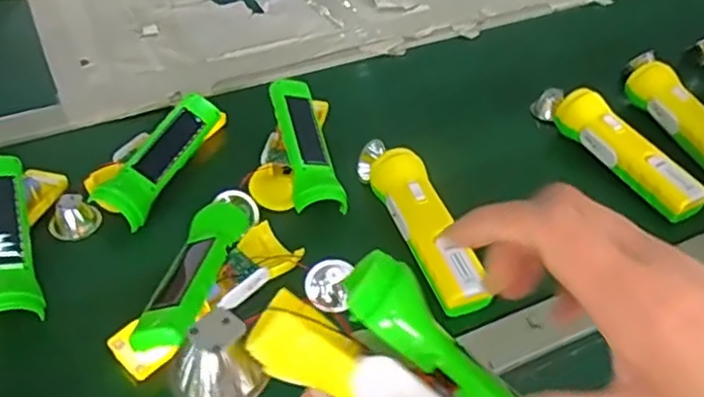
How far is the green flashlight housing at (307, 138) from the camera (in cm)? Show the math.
Edges: (293, 79), (319, 201)
Actual size: about 12.3 cm
Size in pixels = sqrt((319 - 293)^2 + (201 - 79)^2) = 125 px
Focal length: about 660 px
Depth = focal length * actual size / size in pixels = 660 * 12.3 / 125 = 64.9 cm
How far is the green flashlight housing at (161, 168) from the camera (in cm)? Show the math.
Edges: (199, 94), (114, 212)
Actual size: about 14.1 cm
Size in pixels = sqrt((199 - 114)^2 + (212 - 94)^2) = 145 px
Depth = focal length * actual size / size in pixels = 660 * 14.1 / 145 = 64.2 cm
